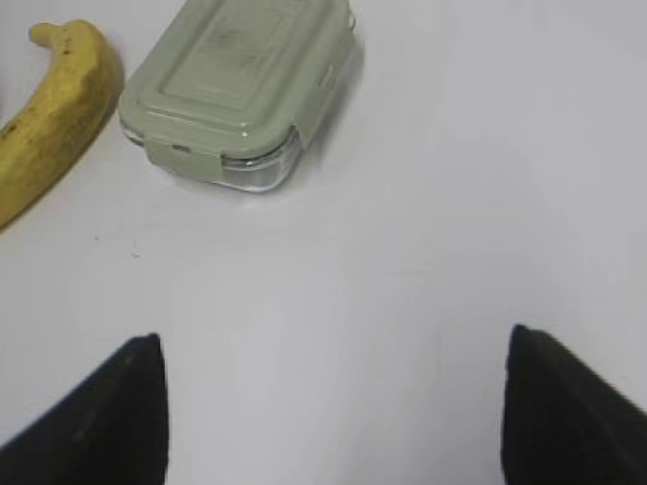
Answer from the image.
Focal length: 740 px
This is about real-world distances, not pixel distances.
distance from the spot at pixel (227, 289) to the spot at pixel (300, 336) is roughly five centimetres
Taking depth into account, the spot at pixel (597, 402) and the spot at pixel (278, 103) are thirty centimetres apart.
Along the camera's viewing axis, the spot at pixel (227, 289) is thirty-nine centimetres out.
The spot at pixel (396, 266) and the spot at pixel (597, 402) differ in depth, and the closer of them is the spot at pixel (597, 402).
